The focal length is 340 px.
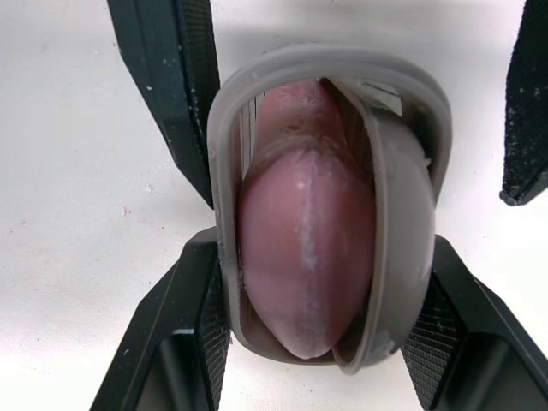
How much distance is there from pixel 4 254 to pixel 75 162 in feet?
0.15

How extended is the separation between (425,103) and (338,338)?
48mm

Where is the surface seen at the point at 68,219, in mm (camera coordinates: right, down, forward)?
(-82, 5, 131)

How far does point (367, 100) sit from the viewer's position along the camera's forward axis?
0.205 feet

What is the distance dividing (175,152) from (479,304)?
64mm

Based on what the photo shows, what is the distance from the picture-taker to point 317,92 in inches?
3.03

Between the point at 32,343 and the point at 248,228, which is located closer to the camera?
the point at 248,228

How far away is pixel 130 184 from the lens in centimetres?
13.1

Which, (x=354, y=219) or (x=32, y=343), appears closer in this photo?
(x=354, y=219)

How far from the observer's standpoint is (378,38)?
12.7 cm

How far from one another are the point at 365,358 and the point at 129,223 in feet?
0.34

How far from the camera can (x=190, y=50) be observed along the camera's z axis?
0.06 meters

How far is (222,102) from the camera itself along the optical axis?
6.5cm

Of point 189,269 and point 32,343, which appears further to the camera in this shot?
point 32,343

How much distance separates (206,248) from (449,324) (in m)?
0.05

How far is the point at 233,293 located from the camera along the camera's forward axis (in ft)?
0.22

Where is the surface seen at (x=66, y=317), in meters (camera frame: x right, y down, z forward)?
(-0.083, 0.044, 0.131)

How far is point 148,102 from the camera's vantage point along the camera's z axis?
6.4 cm

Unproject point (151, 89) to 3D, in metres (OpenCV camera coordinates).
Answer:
(-0.023, -0.022, 0.062)

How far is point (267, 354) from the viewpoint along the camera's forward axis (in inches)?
2.89

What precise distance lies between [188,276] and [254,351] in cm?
2.4
